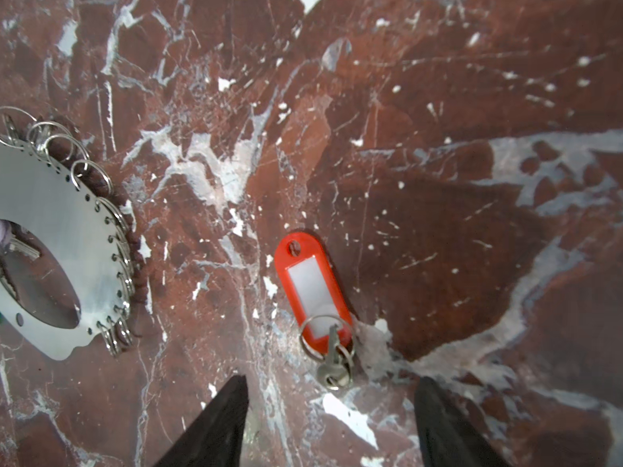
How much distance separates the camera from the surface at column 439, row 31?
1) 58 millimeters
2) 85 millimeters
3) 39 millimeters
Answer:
2
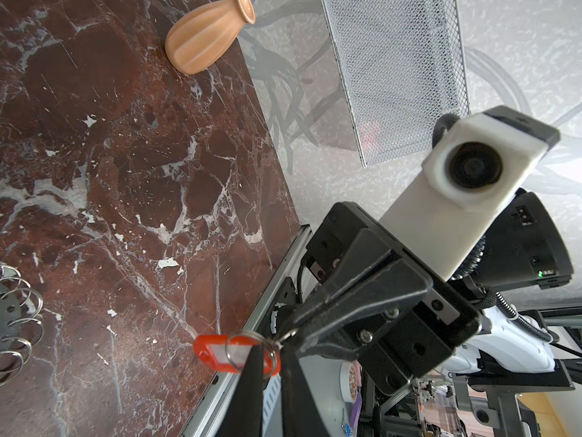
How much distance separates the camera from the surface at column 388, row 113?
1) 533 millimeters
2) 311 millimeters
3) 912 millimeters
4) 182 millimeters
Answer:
1
